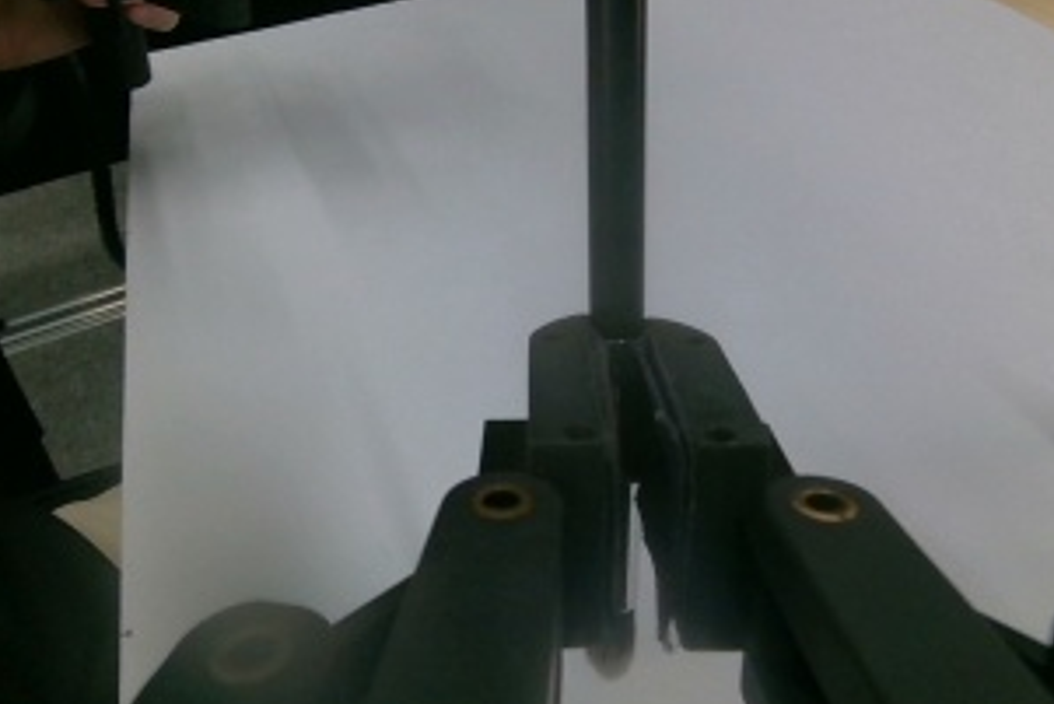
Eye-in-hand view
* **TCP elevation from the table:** 12.7cm
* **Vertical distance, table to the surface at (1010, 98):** 0.0cm
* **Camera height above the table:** 21.6cm
